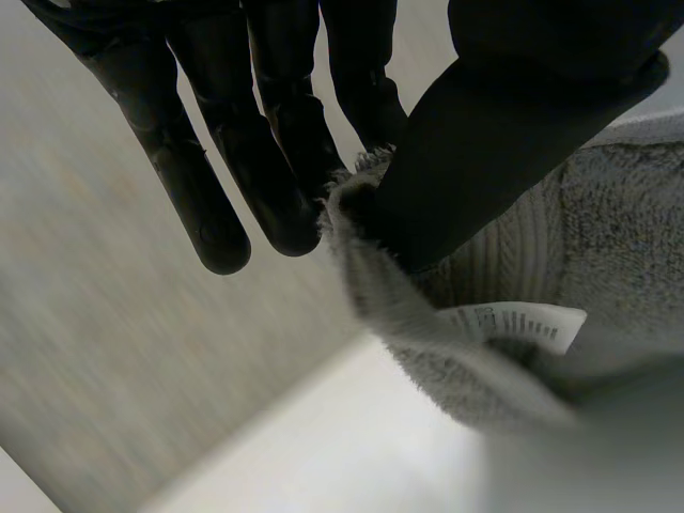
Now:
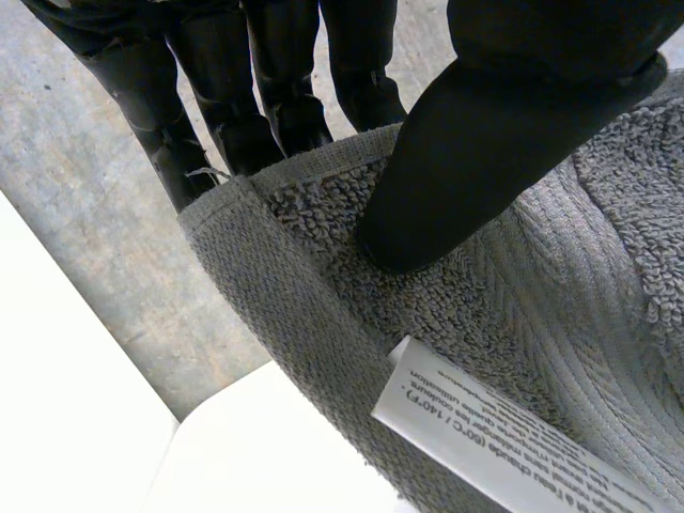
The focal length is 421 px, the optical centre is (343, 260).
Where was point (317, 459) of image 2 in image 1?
out of view
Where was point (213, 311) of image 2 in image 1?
[133, 422]
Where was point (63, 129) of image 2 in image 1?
out of view
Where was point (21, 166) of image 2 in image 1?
out of view
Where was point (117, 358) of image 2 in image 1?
[25, 491]
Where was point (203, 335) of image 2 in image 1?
[124, 448]
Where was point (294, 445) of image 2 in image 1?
out of view
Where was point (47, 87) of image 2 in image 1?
out of view
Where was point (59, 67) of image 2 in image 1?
out of view
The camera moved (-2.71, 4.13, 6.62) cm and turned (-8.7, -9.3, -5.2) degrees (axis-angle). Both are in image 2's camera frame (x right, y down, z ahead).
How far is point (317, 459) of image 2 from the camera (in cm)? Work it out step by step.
In image 1: out of view, so can't triangulate
Depth ~ 37.7 cm
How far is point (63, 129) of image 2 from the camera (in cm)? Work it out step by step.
In image 1: out of view, so can't triangulate
Depth ~ 54.1 cm
